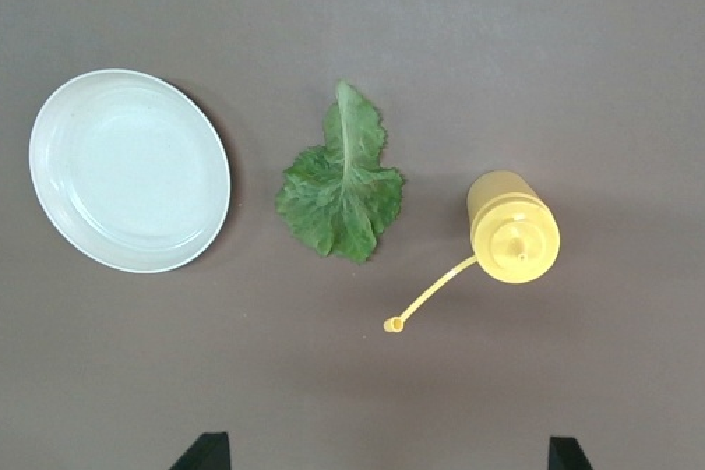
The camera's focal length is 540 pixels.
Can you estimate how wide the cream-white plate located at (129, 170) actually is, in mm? About 203 millimetres.
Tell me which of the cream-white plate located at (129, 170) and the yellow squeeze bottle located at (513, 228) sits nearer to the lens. It looks like the yellow squeeze bottle is nearer.
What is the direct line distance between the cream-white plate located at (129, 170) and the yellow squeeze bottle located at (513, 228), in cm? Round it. Close to 40 centimetres.
